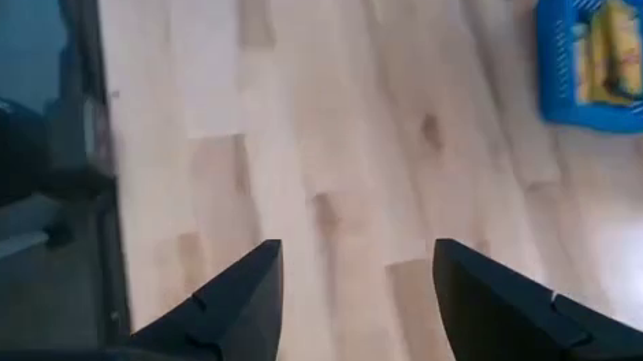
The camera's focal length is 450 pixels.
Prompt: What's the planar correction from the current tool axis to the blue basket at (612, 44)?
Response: Right by 0.250 m, up by 0.029 m.

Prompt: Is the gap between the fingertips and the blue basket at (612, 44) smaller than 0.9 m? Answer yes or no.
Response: Yes.

